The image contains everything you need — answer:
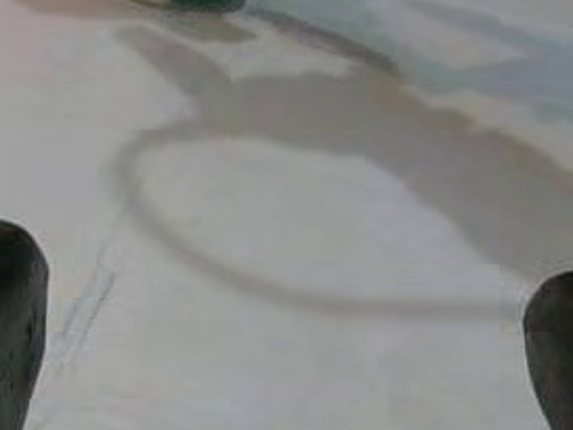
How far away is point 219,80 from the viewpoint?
11.85 inches

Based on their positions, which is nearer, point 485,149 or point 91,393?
point 91,393

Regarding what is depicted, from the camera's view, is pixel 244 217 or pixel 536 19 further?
pixel 536 19

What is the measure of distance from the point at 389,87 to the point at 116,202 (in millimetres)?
135

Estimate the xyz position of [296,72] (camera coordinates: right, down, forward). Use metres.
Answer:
(0.004, -0.053, 0.319)

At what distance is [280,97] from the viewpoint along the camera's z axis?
0.968ft

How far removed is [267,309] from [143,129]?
92 mm

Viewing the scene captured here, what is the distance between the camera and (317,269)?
0.681ft

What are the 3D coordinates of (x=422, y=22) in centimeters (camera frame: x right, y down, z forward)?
(6.2, -8.9, 39.5)

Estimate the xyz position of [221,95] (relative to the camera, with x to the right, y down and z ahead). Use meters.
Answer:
(-0.022, -0.041, 0.290)

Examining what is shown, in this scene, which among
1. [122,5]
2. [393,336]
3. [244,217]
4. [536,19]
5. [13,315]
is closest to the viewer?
[13,315]

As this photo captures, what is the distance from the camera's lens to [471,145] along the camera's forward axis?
0.28 metres

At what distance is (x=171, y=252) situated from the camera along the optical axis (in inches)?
8.04

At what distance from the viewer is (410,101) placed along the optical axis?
0.31 metres

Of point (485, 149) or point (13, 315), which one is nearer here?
point (13, 315)

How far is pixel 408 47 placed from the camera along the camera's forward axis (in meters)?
0.36

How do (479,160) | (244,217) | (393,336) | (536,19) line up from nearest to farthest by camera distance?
(393,336), (244,217), (479,160), (536,19)

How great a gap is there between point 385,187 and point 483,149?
0.164ft

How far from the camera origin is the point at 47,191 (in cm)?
21.9

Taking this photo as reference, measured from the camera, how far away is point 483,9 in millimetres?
427

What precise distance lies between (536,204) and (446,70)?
4.16 inches

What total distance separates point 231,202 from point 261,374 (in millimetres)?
68

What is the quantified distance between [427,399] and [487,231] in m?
0.07
